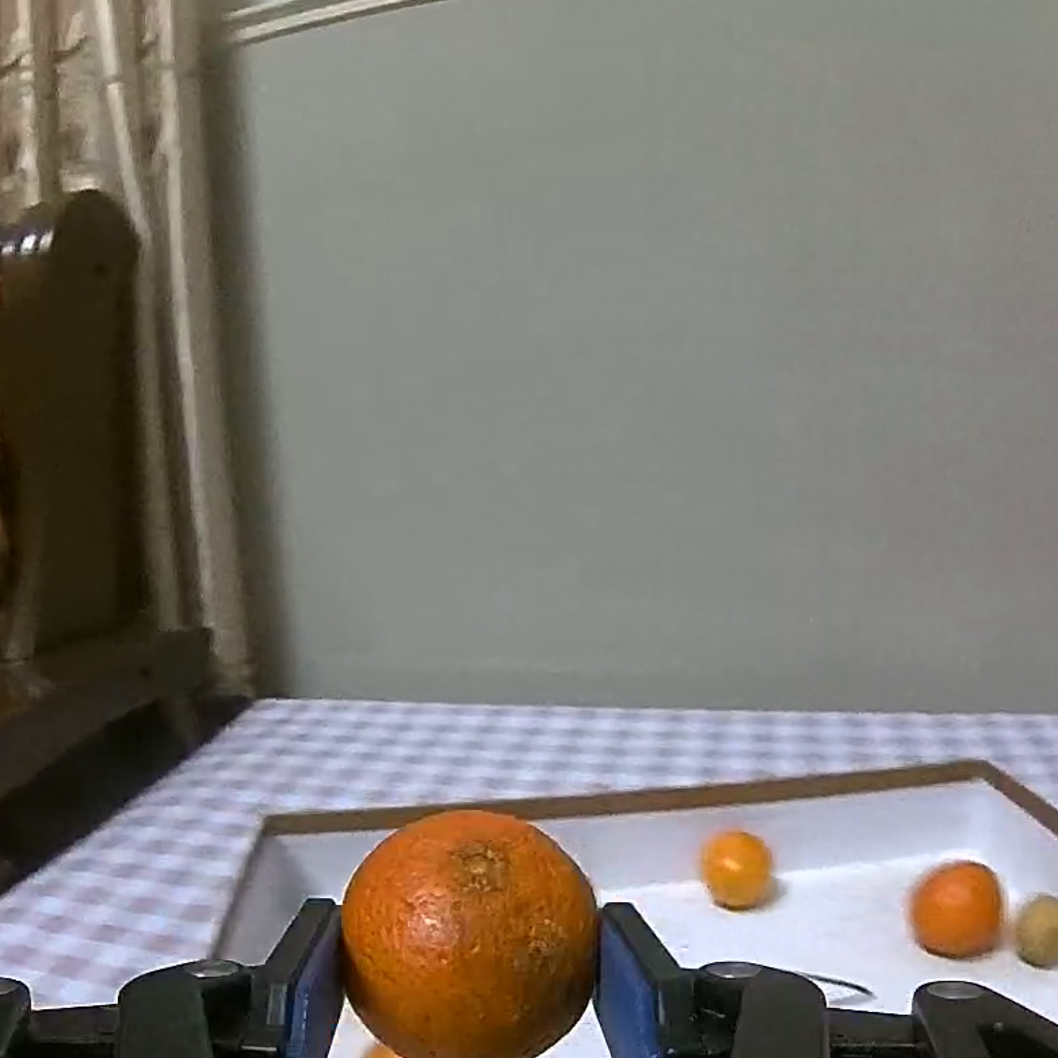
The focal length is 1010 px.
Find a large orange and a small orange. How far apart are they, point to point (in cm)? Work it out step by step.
Large orange: at (469, 938), depth ≈ 12.8 cm
Small orange: at (737, 867), depth ≈ 40.4 cm
Offset in the image plane ≈ 11.9 cm
Depth offset = 40.4 − 12.8 = 27.6 cm
Total distance = √(offset in the image plane² + depth offset²) = √(11.9² + 27.6²) = 30.1 cm
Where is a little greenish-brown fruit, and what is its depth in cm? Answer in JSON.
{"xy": [1045, 928], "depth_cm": 33.3}
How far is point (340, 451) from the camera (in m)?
0.759
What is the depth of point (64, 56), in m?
0.666
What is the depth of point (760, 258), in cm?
63.2
